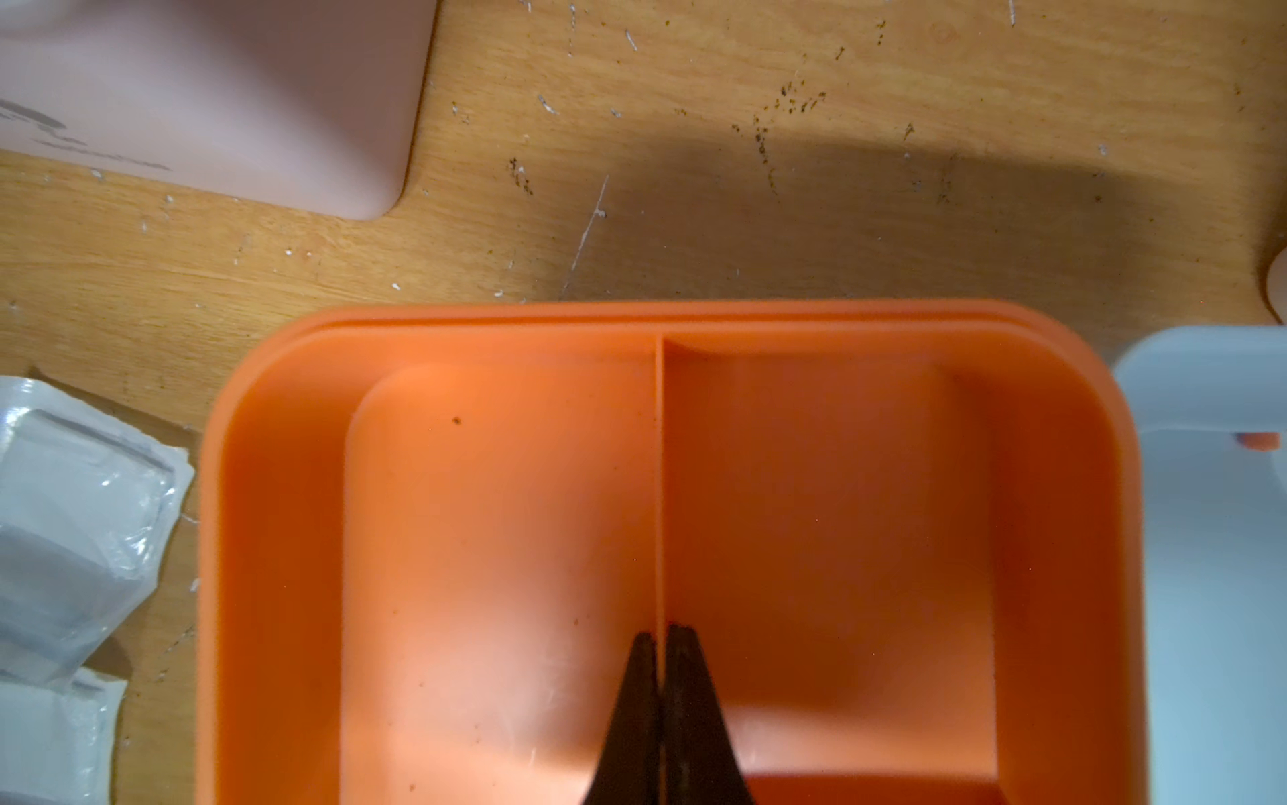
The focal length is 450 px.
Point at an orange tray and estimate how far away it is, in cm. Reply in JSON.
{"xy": [846, 484], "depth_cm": 11.1}
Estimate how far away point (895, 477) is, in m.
0.111
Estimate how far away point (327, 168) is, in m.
0.177
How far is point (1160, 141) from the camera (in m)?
0.216
